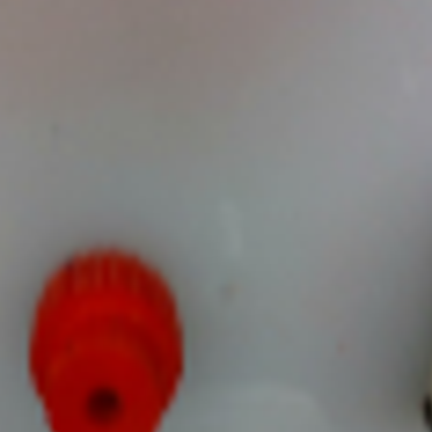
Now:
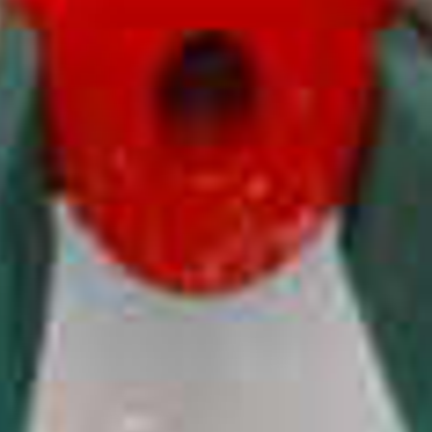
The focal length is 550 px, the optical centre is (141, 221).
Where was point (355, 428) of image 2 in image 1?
out of view
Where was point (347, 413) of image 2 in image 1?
out of view
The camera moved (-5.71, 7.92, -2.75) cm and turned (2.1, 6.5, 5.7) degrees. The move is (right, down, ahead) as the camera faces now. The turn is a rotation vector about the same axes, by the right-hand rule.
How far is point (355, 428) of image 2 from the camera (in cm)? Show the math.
In image 1: out of view, so can't triangulate
Depth ≈ 37.2 cm
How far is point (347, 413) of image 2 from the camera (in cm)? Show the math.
In image 1: out of view, so can't triangulate
Depth ≈ 36.7 cm
